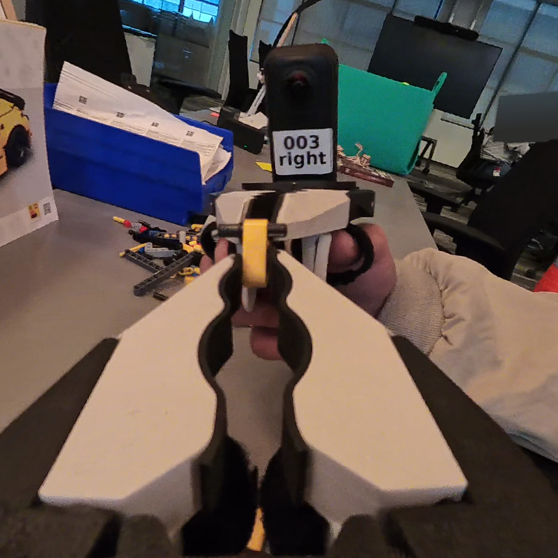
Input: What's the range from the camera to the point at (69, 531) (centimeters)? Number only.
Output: 5.7
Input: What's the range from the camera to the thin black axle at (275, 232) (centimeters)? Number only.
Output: 15.4
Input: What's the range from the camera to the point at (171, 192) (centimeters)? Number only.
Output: 55.0
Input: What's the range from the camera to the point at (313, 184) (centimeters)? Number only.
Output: 25.7
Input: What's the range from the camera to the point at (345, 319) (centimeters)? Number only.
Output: 10.1
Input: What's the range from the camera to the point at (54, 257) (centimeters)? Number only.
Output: 41.4
